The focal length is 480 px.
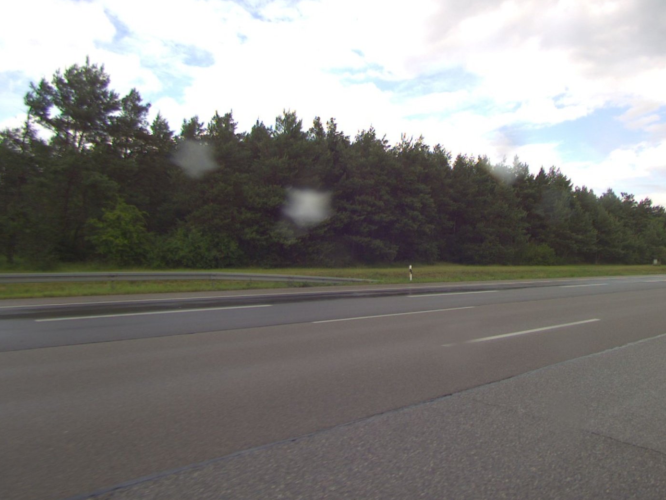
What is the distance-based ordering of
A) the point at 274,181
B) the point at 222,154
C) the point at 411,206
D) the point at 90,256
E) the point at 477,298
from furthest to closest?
1. the point at 411,206
2. the point at 274,181
3. the point at 222,154
4. the point at 90,256
5. the point at 477,298

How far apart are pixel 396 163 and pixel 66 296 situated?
32.8m

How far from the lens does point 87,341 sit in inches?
318

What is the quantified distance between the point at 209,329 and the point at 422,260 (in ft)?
141

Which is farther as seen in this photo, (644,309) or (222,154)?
(222,154)

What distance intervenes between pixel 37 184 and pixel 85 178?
8.83ft

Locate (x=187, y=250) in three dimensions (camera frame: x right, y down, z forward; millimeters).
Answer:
(-9503, 25, 31979)

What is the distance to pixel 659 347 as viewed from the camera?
24.9 ft

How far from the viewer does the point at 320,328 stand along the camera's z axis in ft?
31.3

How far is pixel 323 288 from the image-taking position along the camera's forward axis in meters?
21.5

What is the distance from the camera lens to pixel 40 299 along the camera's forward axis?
15.6 metres

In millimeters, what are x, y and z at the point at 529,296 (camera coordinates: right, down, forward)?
(7471, 1701, 17670)

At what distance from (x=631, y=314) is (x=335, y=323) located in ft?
26.5

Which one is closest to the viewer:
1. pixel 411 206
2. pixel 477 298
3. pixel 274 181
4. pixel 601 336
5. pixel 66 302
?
pixel 601 336

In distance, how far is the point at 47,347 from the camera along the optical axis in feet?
24.9

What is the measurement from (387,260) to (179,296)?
26885 millimetres

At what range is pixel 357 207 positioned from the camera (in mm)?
39915

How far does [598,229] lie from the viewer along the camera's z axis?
6971cm

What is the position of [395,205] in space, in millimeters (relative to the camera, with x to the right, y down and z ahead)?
(6336, -4279, 47752)

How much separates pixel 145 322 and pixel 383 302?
7.48 metres

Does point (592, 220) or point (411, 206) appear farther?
point (592, 220)

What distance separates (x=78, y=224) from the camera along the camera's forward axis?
113 ft

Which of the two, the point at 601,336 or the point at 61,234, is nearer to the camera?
the point at 601,336
